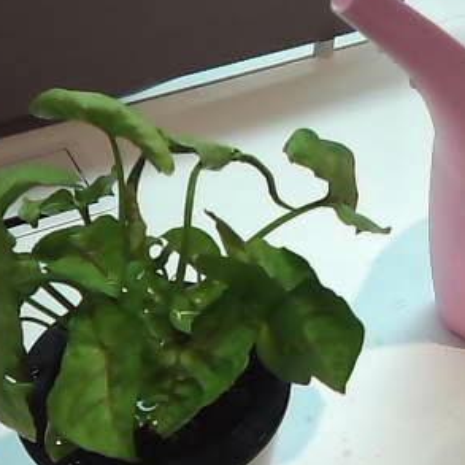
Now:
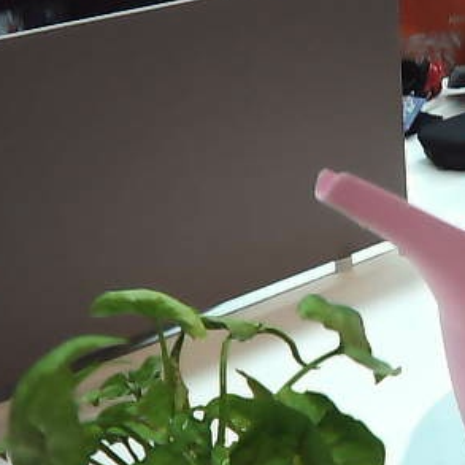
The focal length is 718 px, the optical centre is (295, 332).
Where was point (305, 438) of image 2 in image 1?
[277, 309]
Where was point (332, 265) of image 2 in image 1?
[310, 48]
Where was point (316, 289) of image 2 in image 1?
[290, 78]
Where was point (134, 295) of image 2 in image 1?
[86, 100]
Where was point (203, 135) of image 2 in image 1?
out of view
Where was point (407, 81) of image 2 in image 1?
out of view
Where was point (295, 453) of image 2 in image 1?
[264, 322]
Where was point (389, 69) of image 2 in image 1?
out of view
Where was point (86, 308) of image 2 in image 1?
[24, 62]
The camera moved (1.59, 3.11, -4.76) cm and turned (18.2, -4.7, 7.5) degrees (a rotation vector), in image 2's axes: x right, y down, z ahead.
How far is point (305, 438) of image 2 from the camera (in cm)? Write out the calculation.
Match in image 1: (277, 309)
Lens distortion: small
Corrected for the turn = (277, 309) rotated by (-18.2, 4.7, -7.5) degrees = (349, 541)
Disparity in y = 541 - 438 = 103 px
Pixels from centre = 541 - 332 = 209 px
Depth = (focal length * move down - pixels from centre * move ahead) / disparity = (718 * 3.11 - 209 * (-4.76)) / 103 = (2232.98 - (-994.84)) / 103 = 3227.82 / 103 = 31.3 cm
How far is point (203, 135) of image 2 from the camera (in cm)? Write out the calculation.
Match in image 1: out of view, so can't triangulate
Estimated depth ~ 75.9 cm
